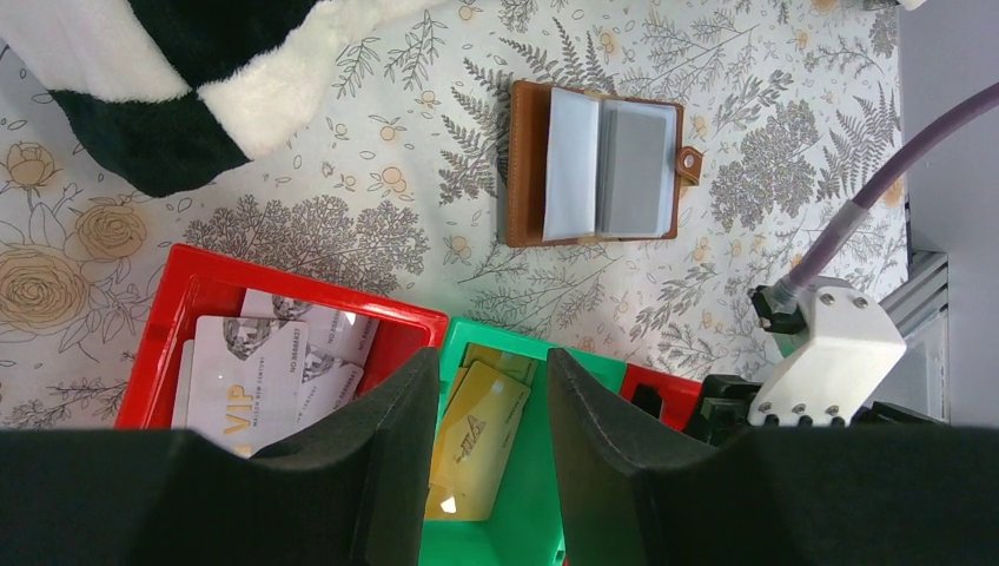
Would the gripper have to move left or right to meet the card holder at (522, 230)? right
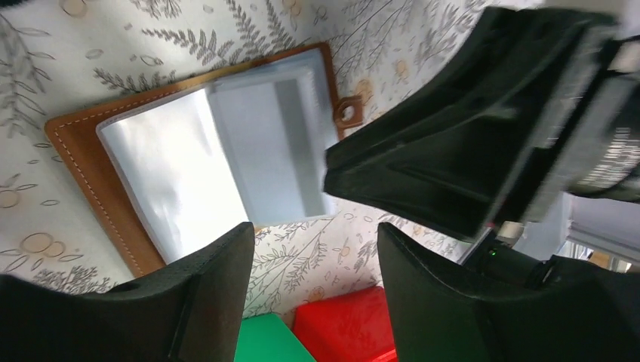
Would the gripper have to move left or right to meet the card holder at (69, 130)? left
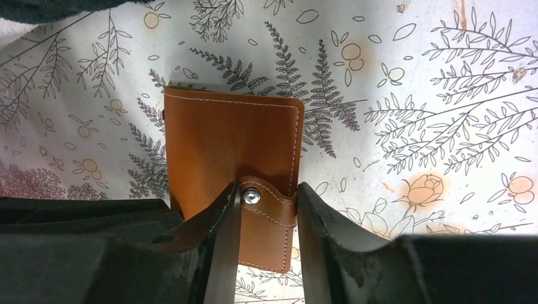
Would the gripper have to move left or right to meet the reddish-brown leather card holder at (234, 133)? left
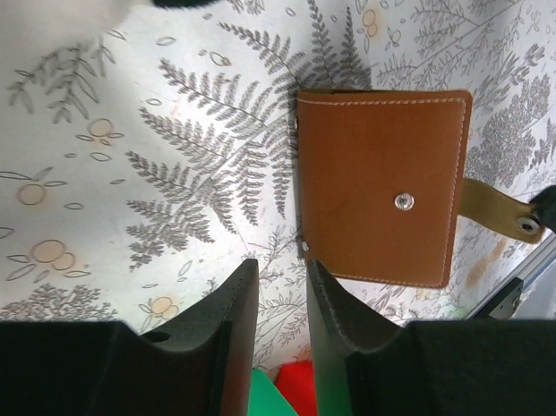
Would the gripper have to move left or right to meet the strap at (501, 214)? right
